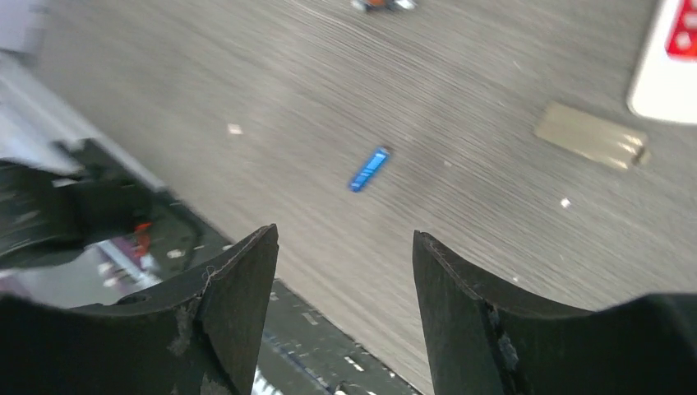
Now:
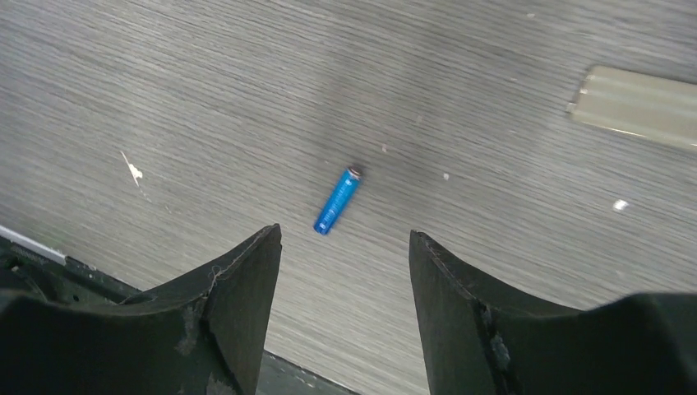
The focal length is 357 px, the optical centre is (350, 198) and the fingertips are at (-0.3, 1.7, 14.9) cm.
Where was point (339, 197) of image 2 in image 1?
[370, 168]
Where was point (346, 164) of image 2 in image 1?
[380, 145]
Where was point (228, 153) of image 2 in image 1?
[302, 126]
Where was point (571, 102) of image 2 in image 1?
[536, 124]
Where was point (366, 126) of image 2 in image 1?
[399, 121]
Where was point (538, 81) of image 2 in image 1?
[516, 107]
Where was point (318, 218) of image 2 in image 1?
[351, 181]
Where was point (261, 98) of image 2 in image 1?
[335, 92]
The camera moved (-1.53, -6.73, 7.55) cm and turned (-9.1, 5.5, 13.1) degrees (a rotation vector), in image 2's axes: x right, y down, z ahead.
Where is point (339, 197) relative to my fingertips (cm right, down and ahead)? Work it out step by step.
Same point in image 1: (370, 168)
Lens distortion: small
Corrected for the turn = (370, 168) rotated by (9.1, -5.5, -13.1) degrees = (322, 110)
Disparity in y = 110 - 197 = -87 px
Pixels from centre = 110 - 198 = -88 px
Depth = (focal length * move down - pixels from centre * move ahead) / disparity = (357 * (-6.73) - (-88) * 7.55) / (-87) = (-2402.61 - (-664.4)) / (-87) = -1738.21 / (-87) = 20.0 cm
Right of the camera = (x - centre x) * depth / focal length = (339 - 350) * 20.0 / 357 = -0.6 cm
Down from the camera = (y - centre y) * depth / focal length = (197 - 198) * 20.0 / 357 = -0.1 cm
From the fingertips = (right, down, depth) - fingertips = (-0.6, -0.1, 20.0) - (-0.3, 1.7, 14.9) = (-0.3, -1.8, 5.1) cm
If I closed now, would that point be between the fingertips? no
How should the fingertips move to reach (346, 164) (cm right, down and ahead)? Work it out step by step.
Same point in image 1: (380, 145)
Lens distortion: small
Corrected for the turn = (380, 145) rotated by (9.1, -5.5, -13.1) degrees = (326, 84)
Disparity in y = 84 - 164 = -80 px
Pixels from centre = 84 - 198 = -114 px
Depth = (focal length * move down - pixels from centre * move ahead) / disparity = (357 * (-6.73) - (-114) * 7.55) / (-80) = (-2402.61 - (-860.7)) / (-80) = -1541.91 / (-80) = 19.3 cm
Right of the camera = (x - centre x) * depth / focal length = (346 - 350) * 19.3 / 357 = -0.2 cm
Down from the camera = (y - centre y) * depth / focal length = (164 - 198) * 19.3 / 357 = -1.8 cm
From the fingertips = (right, down, depth) - fingertips = (-0.2, -1.8, 19.3) - (-0.3, 1.7, 14.9) = (0.1, -3.5, 4.4) cm
If I closed now, would that point be between the fingertips? no
